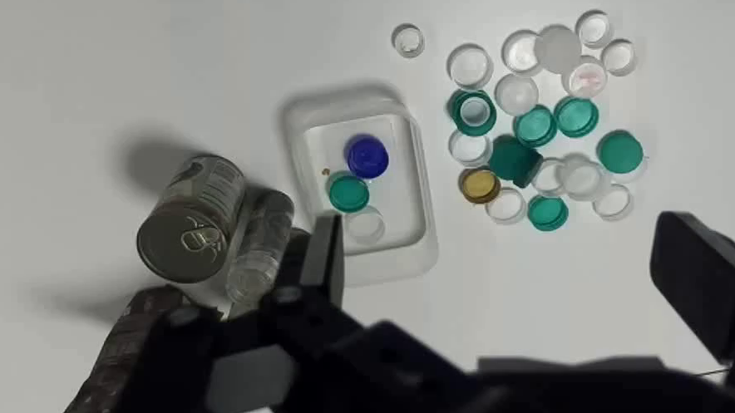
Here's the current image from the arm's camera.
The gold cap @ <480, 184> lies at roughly 57.9 centimeters from the camera.
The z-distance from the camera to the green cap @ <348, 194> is 57.4 centimeters.
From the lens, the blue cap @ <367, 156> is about 55.5 centimeters away.
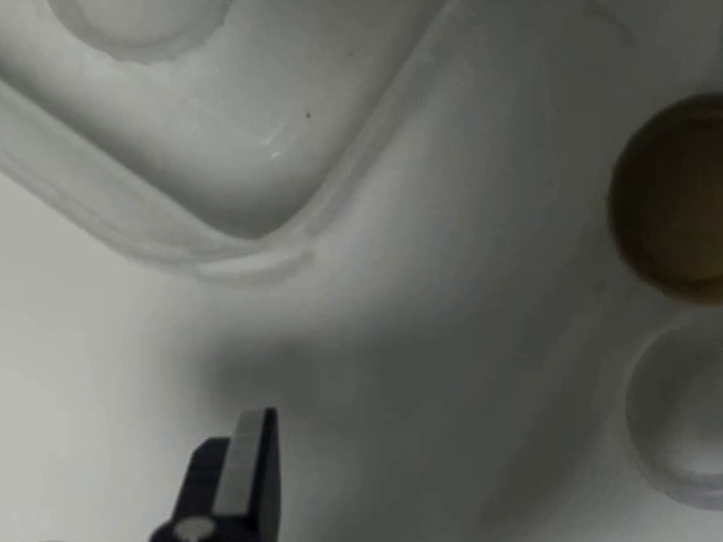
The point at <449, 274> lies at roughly 18.4 centimeters from the camera.
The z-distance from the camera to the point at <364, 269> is 18.7 centimeters.
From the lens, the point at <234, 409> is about 19.1 centimeters away.
